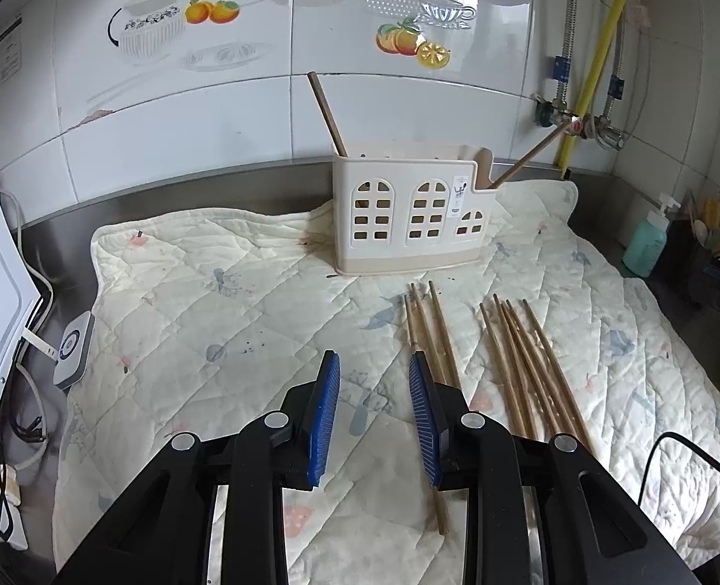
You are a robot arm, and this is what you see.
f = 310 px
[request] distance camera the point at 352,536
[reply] about 16.2 cm
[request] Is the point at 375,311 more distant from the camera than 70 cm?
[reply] no
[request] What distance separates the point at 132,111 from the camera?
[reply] about 25.7 cm
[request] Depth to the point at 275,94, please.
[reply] about 30.4 cm
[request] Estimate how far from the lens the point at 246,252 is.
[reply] about 38.8 cm
